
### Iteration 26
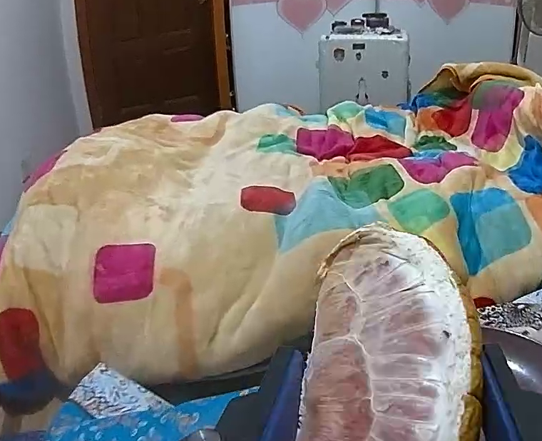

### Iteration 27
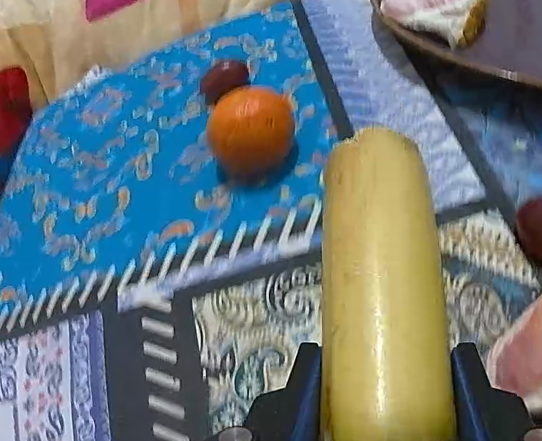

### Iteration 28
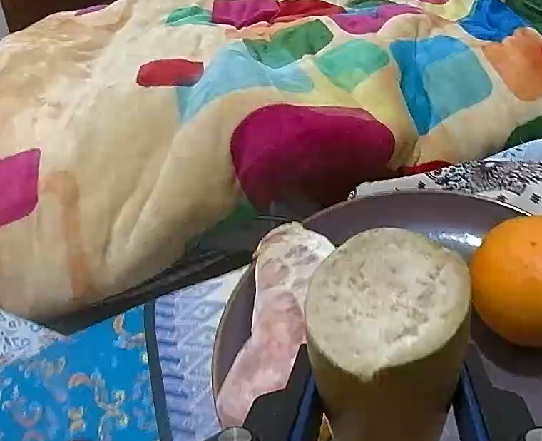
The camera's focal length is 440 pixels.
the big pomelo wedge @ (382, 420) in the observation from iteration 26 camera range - 8.8cm.
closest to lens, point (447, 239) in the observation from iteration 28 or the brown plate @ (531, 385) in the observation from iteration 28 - The brown plate @ (531, 385) in the observation from iteration 28.
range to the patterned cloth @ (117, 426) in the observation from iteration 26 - 31.5cm.
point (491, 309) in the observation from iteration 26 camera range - 39.2cm.
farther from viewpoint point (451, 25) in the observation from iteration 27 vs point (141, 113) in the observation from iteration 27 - Point (141, 113) in the observation from iteration 27.
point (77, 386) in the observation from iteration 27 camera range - 15.2cm.
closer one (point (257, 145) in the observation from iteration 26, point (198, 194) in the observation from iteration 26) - Point (198, 194) in the observation from iteration 26.
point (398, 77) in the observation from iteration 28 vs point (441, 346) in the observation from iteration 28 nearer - Point (441, 346) in the observation from iteration 28.
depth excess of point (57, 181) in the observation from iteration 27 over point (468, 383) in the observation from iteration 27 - 14.1cm.
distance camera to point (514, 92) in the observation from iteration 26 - 77.3cm.
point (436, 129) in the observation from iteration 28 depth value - 44.1cm.
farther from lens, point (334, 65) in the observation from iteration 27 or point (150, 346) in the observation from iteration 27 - Point (334, 65) in the observation from iteration 27.
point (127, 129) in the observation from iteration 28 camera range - 43.7cm.
